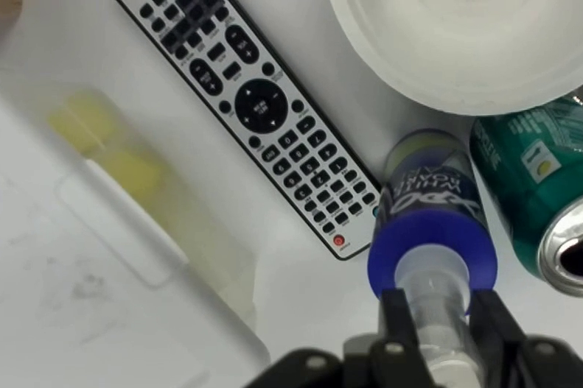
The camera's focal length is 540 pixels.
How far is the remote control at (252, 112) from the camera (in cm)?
30.2
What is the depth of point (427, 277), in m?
0.183
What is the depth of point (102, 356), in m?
0.257
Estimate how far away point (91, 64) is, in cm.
31.5
